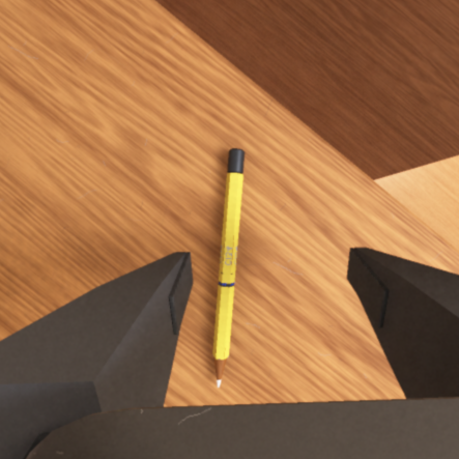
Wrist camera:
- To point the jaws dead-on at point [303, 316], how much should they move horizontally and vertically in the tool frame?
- 0.024 m right / 0.055 m down
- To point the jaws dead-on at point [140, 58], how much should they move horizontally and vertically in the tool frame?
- 0.071 m left / 0.090 m up
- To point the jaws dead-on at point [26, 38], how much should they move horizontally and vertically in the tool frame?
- 0.138 m left / 0.101 m up
